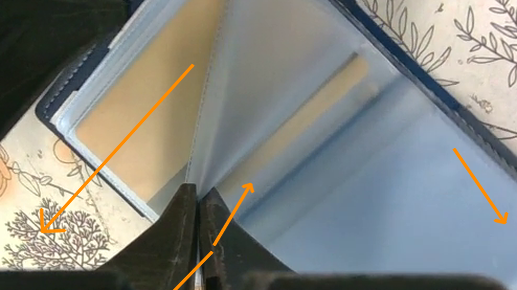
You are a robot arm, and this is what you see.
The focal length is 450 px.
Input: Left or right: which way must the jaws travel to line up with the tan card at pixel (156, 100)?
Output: Pretty sure it's left.
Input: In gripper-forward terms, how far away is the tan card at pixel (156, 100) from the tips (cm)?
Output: 3.0 cm along the approach axis.
